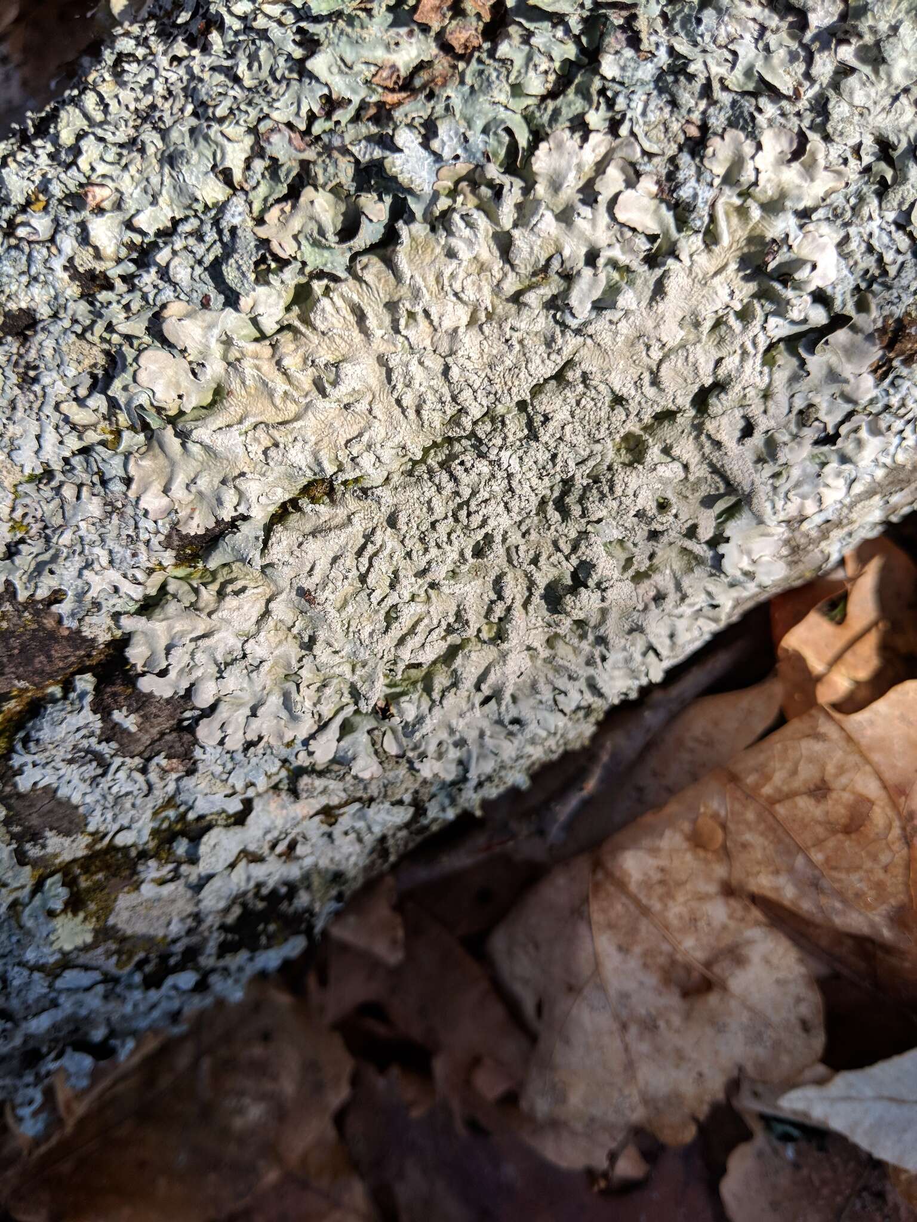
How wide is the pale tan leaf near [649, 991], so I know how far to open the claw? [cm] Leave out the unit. 6.2
